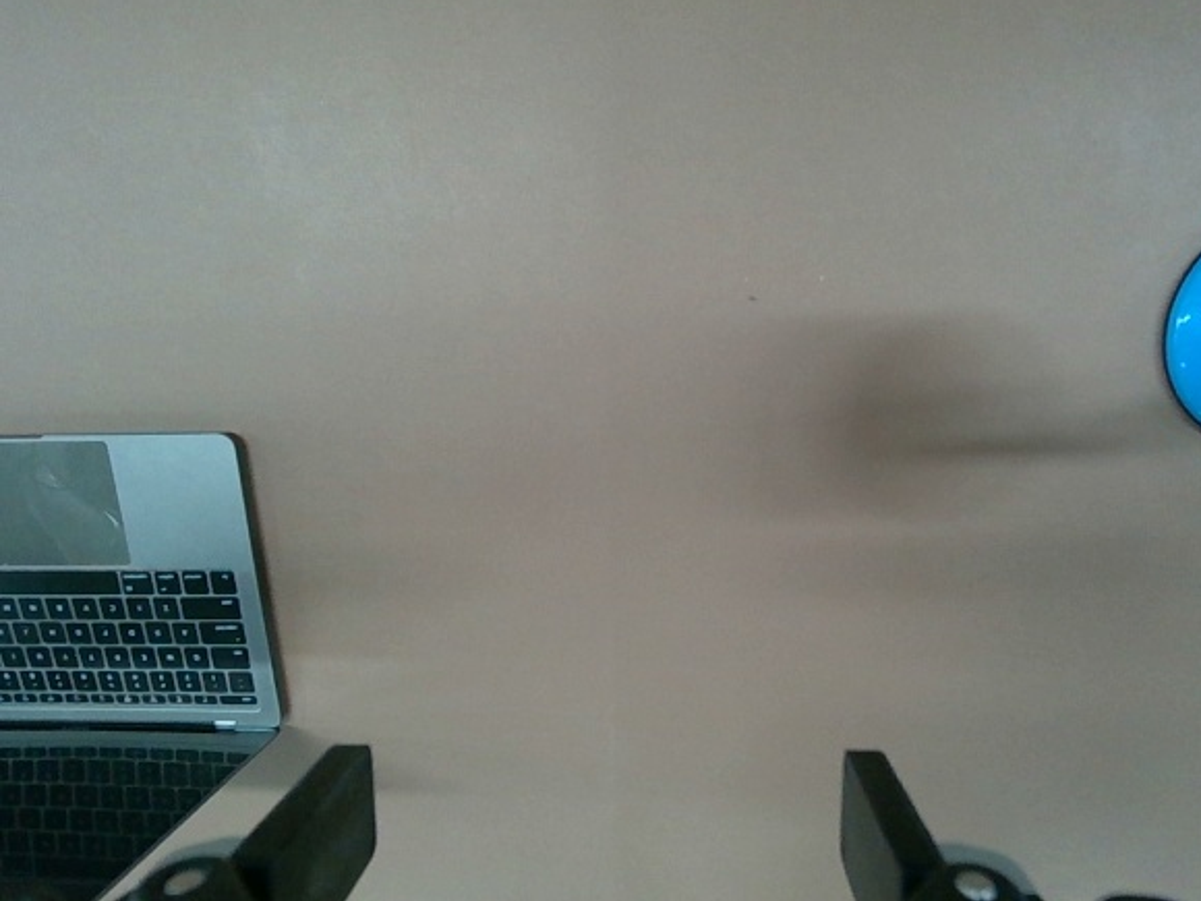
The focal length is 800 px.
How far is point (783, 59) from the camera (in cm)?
44.3
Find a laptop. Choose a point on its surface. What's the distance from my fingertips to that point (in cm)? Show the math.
Where the fingertips would meet: pixel (615, 767), depth ≈ 16.4 cm
Laptop: pixel (139, 684), depth ≈ 55.4 cm
Ahead = object depth − fingertip depth = 55.4 − 16.4 = 39.0 cm
Right of the fingertips ≈ -35.8 cm
Down from the fingertips ≈ 8.6 cm
Straight-line distance = √(ahead² + right² + down²) = √(39.0² + (-35.8)² + 8.6²) = 53.6 cm
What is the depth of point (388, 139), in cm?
46.3
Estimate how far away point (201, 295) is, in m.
0.491
